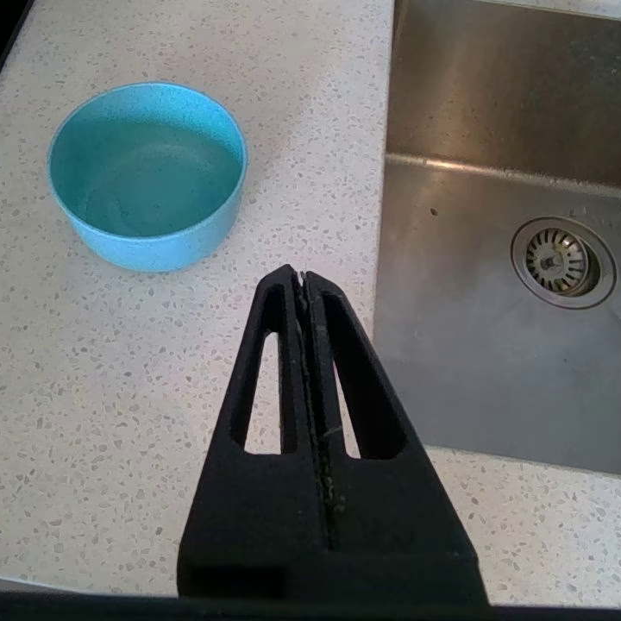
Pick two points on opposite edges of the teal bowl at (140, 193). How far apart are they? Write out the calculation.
Real size ≈ 12.1 cm
Opposite edges: (127, 267), (161, 83)
Apparent size = √((161 - 127)² + (267 - 83)²) = 187 px
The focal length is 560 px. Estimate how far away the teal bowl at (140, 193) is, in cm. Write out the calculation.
Distance from the camera = focal length × real size / apparent size = 560 × 12.1 / 187 = 36.2 cm
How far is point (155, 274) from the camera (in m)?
0.364
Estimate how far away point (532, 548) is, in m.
0.294
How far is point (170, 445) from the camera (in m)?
0.318
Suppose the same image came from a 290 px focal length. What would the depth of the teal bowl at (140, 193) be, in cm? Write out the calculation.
Distance from the camera = focal length × real size / apparent size = 290 × 12.1 / 187 = 18.8 cm
